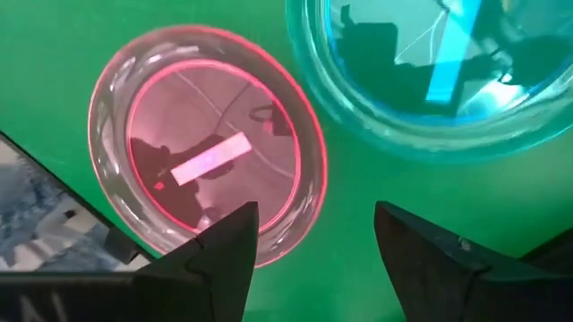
Operator: In three-dimensional space, how far apart are the surface at (479, 220) and the surface at (369, 207)?
1. 12.6 cm
2. 6.9 cm
Robot: 2.
Operator: Looking at this photo, would you say the surface at (524, 102) is nearer to the camera than the surface at (440, 170)?
1. No
2. Yes
Robot: 2.
Operator: Is the surface at (81, 20) less than 46 cm from the camera?
1. No
2. Yes
Robot: 2.
